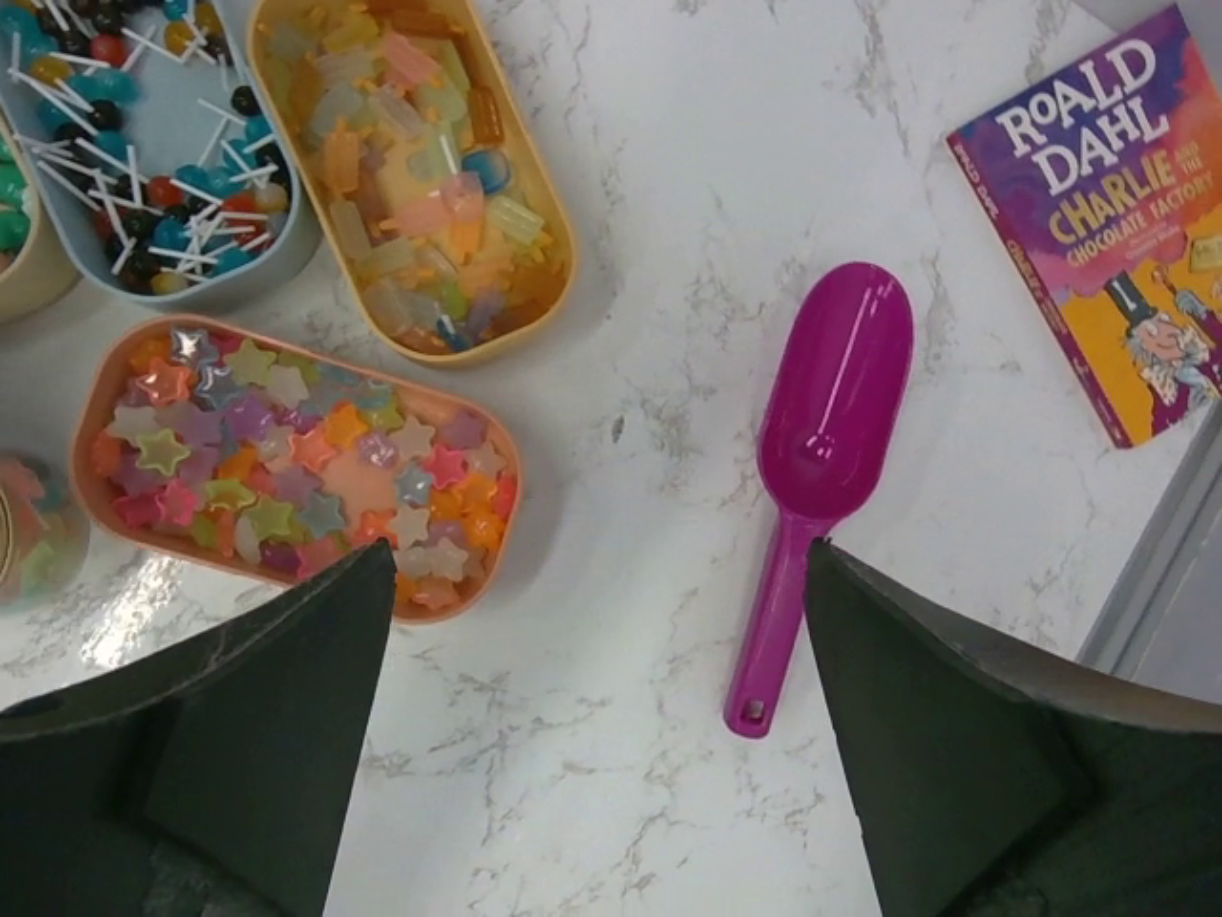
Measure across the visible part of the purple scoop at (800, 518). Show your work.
Actual size: about 23.0 cm
Edges: (739, 735), (873, 266)
Apparent size = sqrt((873 - 739)^2 + (735 - 266)^2) = 488 px
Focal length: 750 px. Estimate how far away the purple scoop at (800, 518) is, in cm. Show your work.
Distance = focal length * actual size / apparent size = 750 * 23.0 / 488 = 35.3 cm
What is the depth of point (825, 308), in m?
0.344
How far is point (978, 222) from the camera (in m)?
0.406
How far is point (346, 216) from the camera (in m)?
0.349
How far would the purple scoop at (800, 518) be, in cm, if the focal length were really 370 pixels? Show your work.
Distance = focal length * actual size / apparent size = 370 * 23.0 / 488 = 17.4 cm
